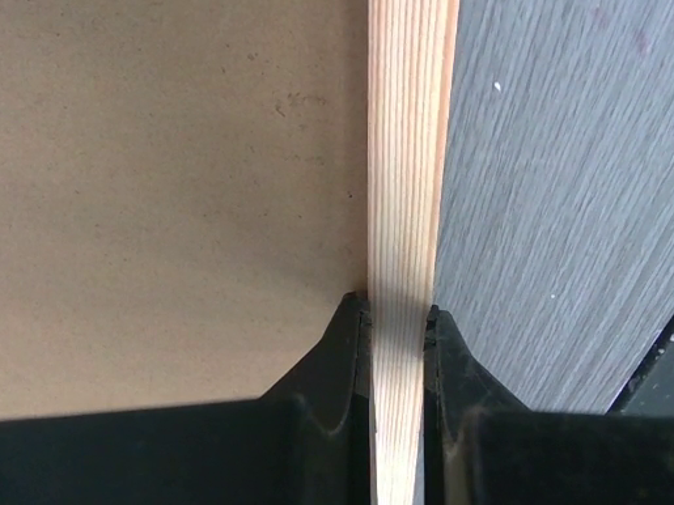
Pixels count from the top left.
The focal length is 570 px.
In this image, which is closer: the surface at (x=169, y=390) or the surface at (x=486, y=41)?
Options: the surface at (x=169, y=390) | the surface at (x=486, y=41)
the surface at (x=486, y=41)
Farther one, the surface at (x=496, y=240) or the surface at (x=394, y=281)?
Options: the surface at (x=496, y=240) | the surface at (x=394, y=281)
the surface at (x=496, y=240)
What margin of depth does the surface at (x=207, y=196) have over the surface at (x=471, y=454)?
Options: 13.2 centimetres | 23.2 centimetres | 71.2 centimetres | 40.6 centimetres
13.2 centimetres
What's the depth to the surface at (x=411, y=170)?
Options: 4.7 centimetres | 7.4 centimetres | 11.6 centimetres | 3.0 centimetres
11.6 centimetres
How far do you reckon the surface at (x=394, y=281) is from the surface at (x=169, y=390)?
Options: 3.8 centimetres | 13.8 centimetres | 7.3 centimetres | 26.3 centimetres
13.8 centimetres
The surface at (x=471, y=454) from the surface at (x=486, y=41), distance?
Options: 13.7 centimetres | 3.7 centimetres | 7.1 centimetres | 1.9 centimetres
13.7 centimetres
